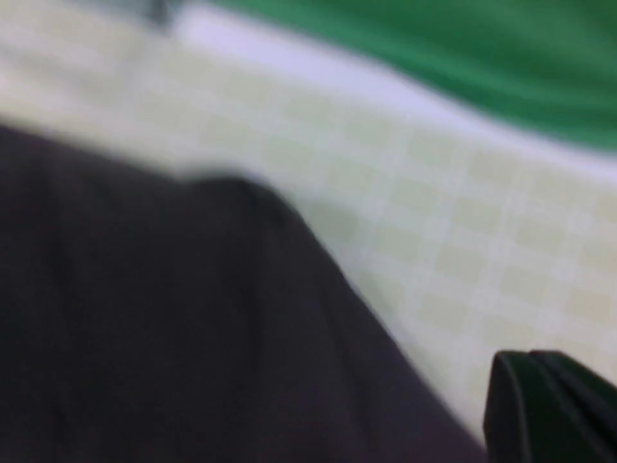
What is the distance between the camera and point [396, 395]?

36.4 cm.

Work out how far point [442, 163] is from the camera's viewpoint.

41.6 cm.

Depth to point [396, 265], please.

39.7 cm.

Kindly provide the distance between point [396, 265] and point [396, 395].

8.6 cm.

From where this photo was taken, how far away is point [182, 33]?

43.3 cm.

Which is nearer to the camera, would you say: point [565, 128] or point [356, 437]?

Point [356, 437].

From where this photo was taken, how far away is point [54, 31]?

42.4 cm.

